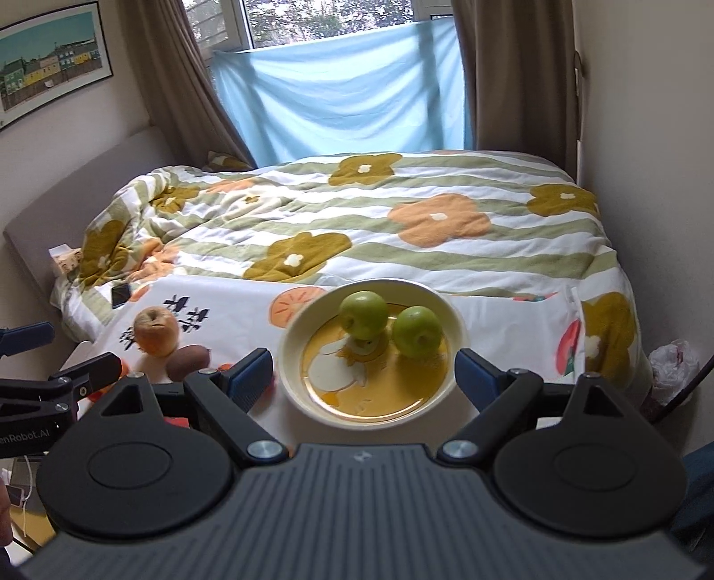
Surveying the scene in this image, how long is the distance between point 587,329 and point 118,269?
4.641ft

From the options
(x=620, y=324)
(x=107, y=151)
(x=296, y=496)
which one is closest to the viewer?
(x=296, y=496)

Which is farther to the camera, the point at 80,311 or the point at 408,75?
the point at 408,75

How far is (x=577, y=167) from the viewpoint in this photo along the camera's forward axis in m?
1.18

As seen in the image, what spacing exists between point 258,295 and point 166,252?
84.1 cm

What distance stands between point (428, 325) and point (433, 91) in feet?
4.75

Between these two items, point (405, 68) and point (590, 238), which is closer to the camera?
point (590, 238)

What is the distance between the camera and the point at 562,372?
283mm

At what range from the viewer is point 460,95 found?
1384mm

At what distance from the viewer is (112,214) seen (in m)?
1.00

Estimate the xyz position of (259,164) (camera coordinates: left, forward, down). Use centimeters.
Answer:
(59.4, 183.5, -64.8)

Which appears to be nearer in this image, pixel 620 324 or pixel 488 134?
pixel 620 324

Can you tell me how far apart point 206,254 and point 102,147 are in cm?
103.9

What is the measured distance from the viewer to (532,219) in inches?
32.84

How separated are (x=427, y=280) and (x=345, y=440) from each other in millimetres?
493

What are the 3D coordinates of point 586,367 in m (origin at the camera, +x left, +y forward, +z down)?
(-0.403, 0.477, 0.167)

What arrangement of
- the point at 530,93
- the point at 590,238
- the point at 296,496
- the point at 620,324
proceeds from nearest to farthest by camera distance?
the point at 296,496 < the point at 620,324 < the point at 590,238 < the point at 530,93

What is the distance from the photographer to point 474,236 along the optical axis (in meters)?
0.83

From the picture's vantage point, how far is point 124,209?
1025mm

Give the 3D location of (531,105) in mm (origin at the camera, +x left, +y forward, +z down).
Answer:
(-735, 1158, -726)

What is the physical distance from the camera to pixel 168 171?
1.45m

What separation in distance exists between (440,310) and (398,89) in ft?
4.64

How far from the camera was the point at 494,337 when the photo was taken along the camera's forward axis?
35.7cm
